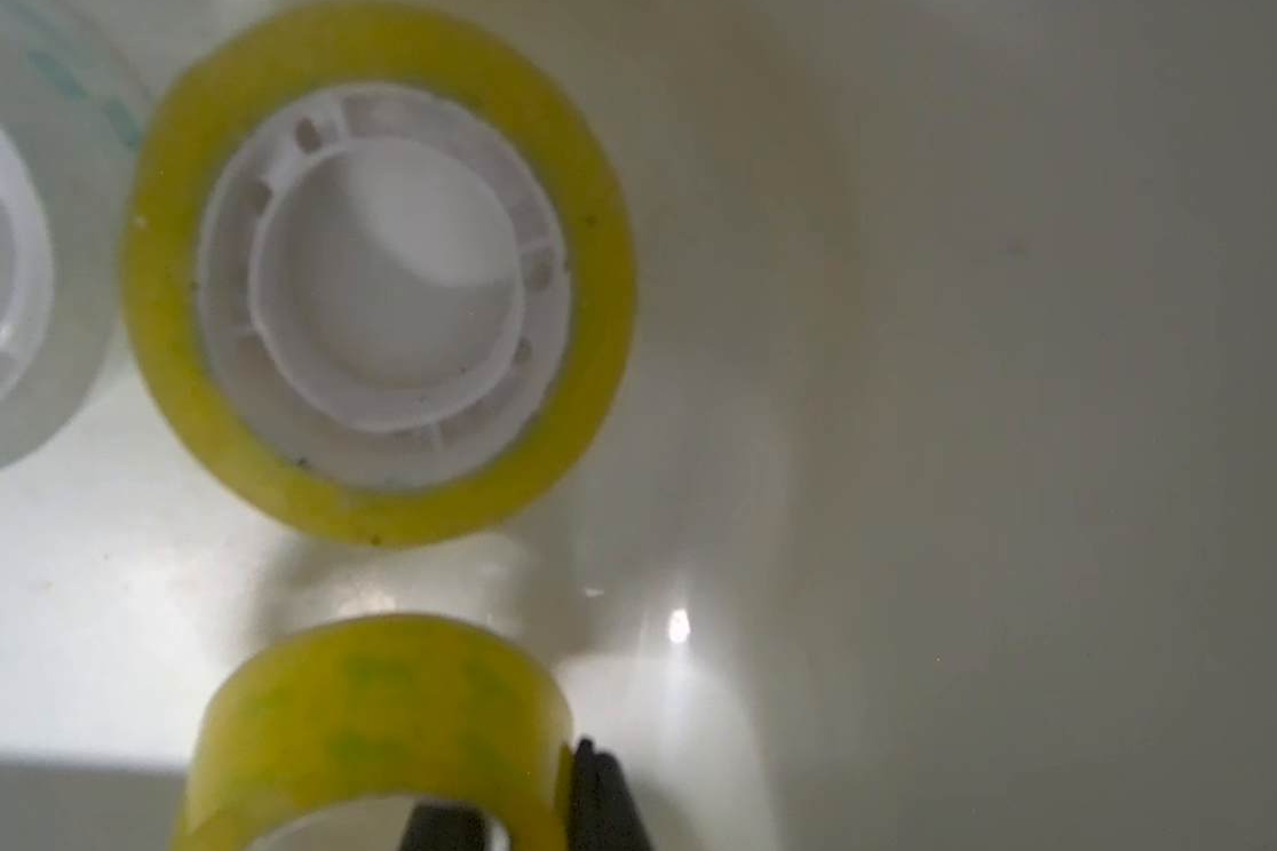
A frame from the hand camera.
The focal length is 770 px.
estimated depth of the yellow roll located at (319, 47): 6 cm.
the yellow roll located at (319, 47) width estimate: 5 cm.
